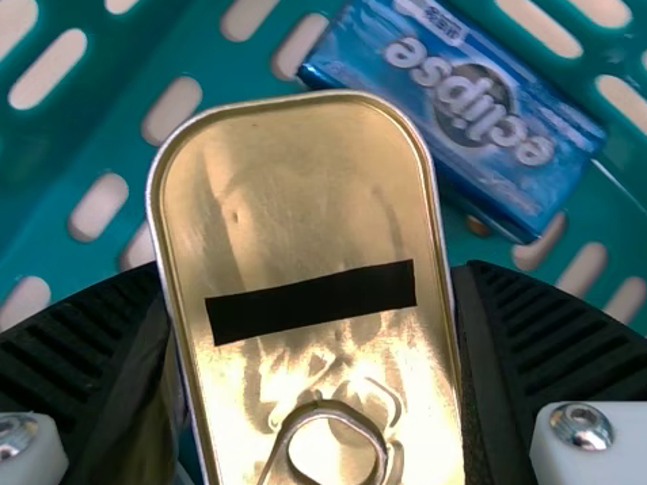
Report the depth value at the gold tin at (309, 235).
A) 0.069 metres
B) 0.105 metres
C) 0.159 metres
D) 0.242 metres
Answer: B
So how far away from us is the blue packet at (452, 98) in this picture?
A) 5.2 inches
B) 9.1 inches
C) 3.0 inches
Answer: A
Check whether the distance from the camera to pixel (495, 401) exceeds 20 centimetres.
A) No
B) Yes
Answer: A
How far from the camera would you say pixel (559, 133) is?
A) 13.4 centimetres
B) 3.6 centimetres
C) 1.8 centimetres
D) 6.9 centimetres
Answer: A
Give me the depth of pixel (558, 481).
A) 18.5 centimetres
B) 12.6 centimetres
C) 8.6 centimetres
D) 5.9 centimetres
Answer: D
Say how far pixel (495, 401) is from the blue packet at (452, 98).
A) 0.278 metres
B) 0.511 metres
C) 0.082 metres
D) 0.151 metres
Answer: C
